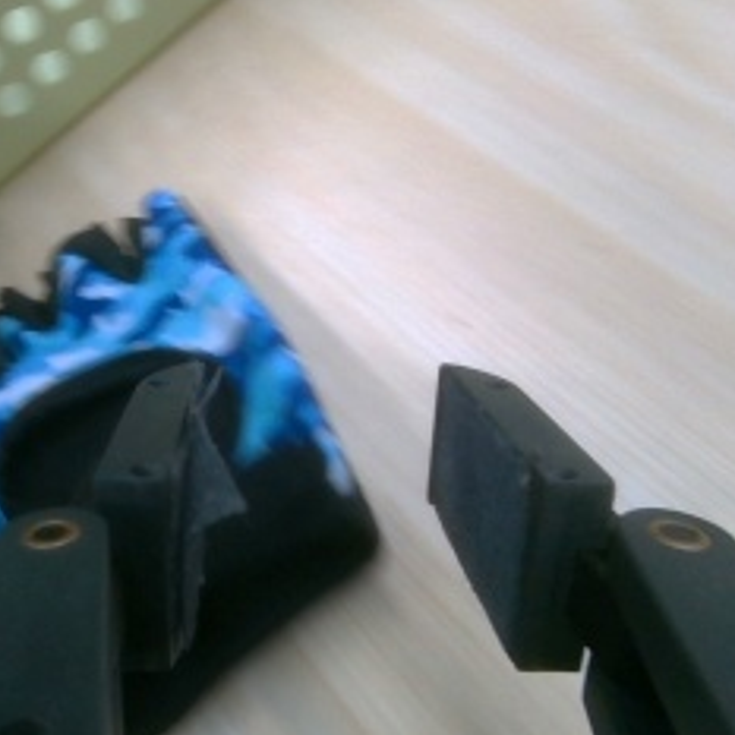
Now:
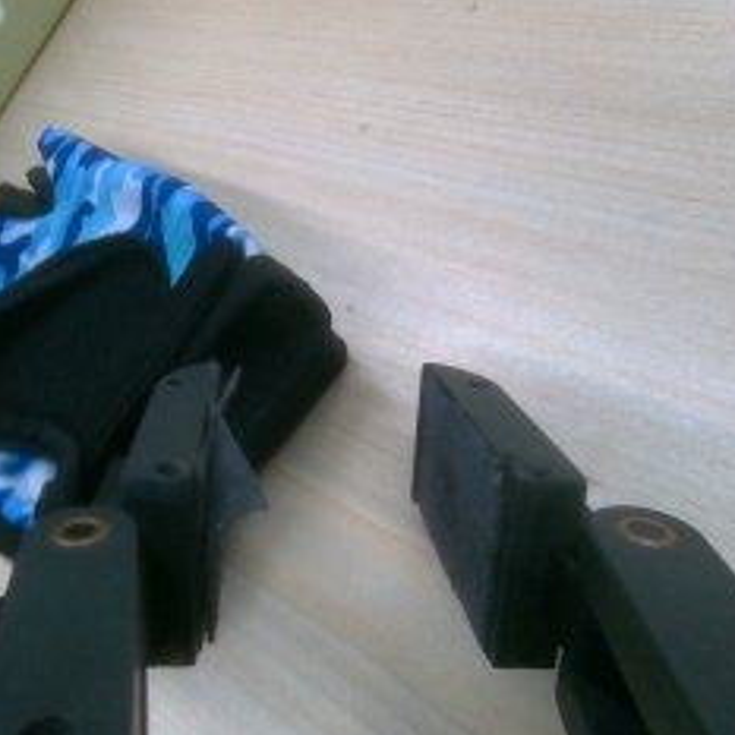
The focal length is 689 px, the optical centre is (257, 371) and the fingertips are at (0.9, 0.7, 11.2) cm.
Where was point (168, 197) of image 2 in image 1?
[259, 345]
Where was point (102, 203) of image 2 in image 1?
[194, 308]
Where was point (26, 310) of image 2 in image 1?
[92, 402]
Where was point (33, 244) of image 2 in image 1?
[112, 310]
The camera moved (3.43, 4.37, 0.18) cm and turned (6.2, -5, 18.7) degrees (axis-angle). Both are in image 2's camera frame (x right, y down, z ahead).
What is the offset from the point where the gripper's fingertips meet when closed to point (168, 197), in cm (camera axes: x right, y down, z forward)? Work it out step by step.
In image 1: (259, 345)
Lens distortion: small
With the camera's turn undone = (259, 345) rotated by (-6.2, 5, -18.7) degrees = (322, 409)
Disparity in y = 409 - 197 = 212 px
Pixels from centre = 409 - 371 = 38 px
Depth = (focal length * move down - pixels from centre * move ahead) / disparity = (689 * 4.37 - 38 * 0.18) / 212 = (3010.93 - 6.84) / 212 = 3004.09 / 212 = 14.2 cm
Right of the camera = (x - centre x) * depth / focal length = (168 - 257) * 14.2 / 689 = -1.8 cm
Down from the camera = (y - centre y) * depth / focal length = (197 - 371) * 14.2 / 689 = -3.6 cm
From the fingertips = (right, down, depth) - fingertips = (-1.8, -3.6, 14.2) - (0.9, 0.7, 11.2) = (-2.7, -4.3, 3.0) cm
Would the fingertips close on that exact spot? no
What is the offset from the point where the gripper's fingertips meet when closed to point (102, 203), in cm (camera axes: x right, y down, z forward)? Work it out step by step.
In image 1: (194, 308)
Lens distortion: small
With the camera's turn undone = (194, 308) rotated by (-6.2, 5, -18.7) degrees = (249, 395)
Disparity in y = 395 - 203 = 192 px
Pixels from centre = 395 - 371 = 24 px
Depth = (focal length * move down - pixels from centre * move ahead) / disparity = (689 * 4.37 - 24 * 0.18) / 192 = (3010.93 - 4.32) / 192 = 3006.61 / 192 = 15.7 cm
Right of the camera = (x - centre x) * depth / focal length = (102 - 257) * 15.7 / 689 = -3.5 cm
Down from the camera = (y - centre y) * depth / focal length = (203 - 371) * 15.7 / 689 = -3.8 cm
From the fingertips = (right, down, depth) - fingertips = (-3.5, -3.8, 15.7) - (0.9, 0.7, 11.2) = (-4.4, -4.5, 4.5) cm
Would the fingertips close on that exact spot? no
